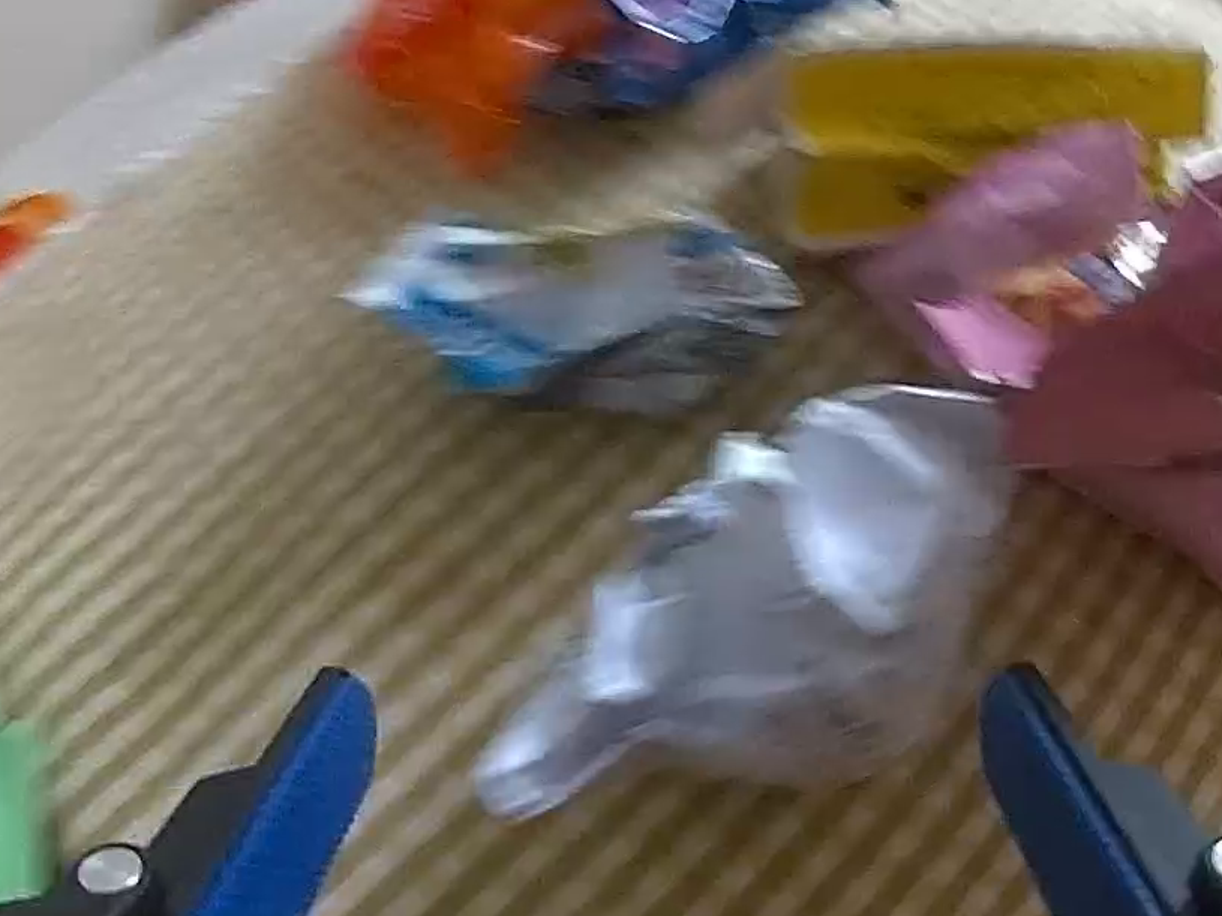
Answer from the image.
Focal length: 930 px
Input: Which has fewer pixel columns between it and the image's left edge: the blue-white wrapper seen at column 570, row 320 or the crumpled white paper ball?
Output: the blue-white wrapper
Input: Which way, rightward or leftward in the camera's view, must the pink wrapper seen at column 1212, row 363 be slid to knock into the crumpled white paper ball?
Output: leftward
Input: If you crop this photo from the bottom edge upward, is the crumpled white paper ball the last of the two to be cut away, compared with the blue-white wrapper seen at column 570, row 320?
Output: no
Input: A tight bounding box around the pink wrapper seen at column 1212, row 363 must grow to also include the blue-white wrapper seen at column 570, row 320. Which side edge has to be pushed outward, the right or left one?
Output: left
Input: Rotating the image by a half turn, which half holds the yellow box seen at column 988, row 108, right or left?
Output: left
